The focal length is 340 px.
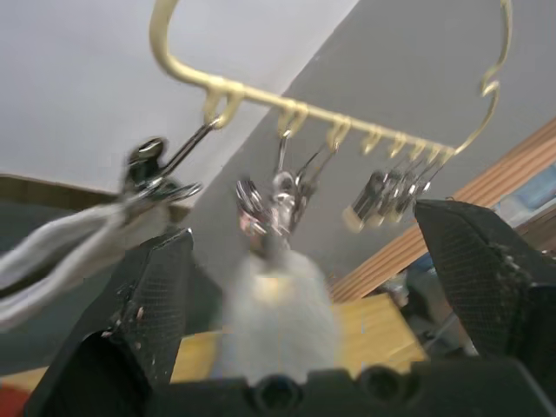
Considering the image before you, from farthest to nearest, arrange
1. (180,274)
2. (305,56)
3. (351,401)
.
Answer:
(305,56)
(180,274)
(351,401)

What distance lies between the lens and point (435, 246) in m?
0.097

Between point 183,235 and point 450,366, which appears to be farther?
point 183,235

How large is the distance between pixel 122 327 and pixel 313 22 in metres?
0.886

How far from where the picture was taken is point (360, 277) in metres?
0.570

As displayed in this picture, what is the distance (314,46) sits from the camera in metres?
0.873

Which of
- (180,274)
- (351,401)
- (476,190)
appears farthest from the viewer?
(476,190)

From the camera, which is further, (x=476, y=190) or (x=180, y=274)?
(x=476, y=190)

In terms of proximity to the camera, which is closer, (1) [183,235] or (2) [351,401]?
(2) [351,401]

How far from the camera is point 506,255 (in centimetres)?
6.8

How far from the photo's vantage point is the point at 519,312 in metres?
0.063

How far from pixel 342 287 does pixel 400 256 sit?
0.120 meters

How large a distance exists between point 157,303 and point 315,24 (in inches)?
34.60

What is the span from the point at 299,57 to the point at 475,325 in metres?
0.903

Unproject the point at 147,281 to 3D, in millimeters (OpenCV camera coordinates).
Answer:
(-29, 16, 76)

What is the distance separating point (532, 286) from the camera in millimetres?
60

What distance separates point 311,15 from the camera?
0.793 meters

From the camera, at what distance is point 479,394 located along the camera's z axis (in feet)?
0.158

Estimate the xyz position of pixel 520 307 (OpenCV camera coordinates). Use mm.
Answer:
(45, 19, 63)

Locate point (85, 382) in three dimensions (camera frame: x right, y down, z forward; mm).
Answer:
(-34, 32, 62)

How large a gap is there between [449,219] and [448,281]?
16mm

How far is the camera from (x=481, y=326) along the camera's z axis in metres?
0.075

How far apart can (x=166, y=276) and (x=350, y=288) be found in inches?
21.10
